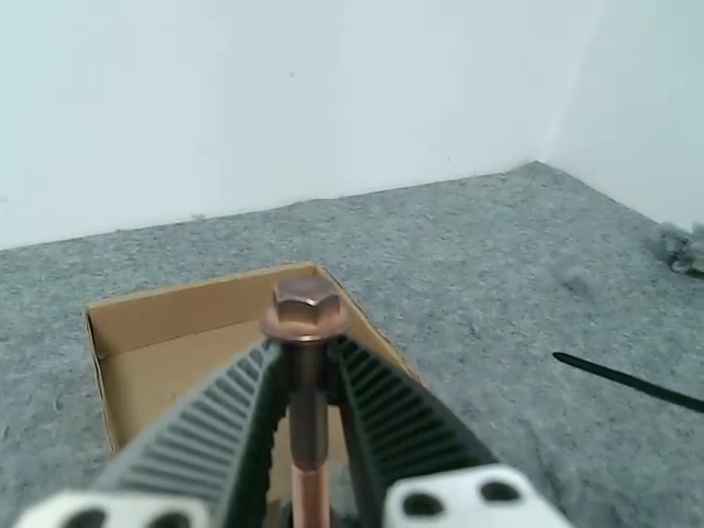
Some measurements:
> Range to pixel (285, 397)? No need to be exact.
0.12 meters
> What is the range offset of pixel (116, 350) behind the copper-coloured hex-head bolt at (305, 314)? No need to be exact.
0.22 meters
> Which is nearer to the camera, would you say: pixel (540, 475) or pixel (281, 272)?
pixel (540, 475)
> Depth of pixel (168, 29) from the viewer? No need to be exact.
0.43 meters
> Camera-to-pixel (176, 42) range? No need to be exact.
0.43 meters
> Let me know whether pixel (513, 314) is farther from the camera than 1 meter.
no
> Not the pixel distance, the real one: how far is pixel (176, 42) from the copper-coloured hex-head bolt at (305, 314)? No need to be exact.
0.41 meters
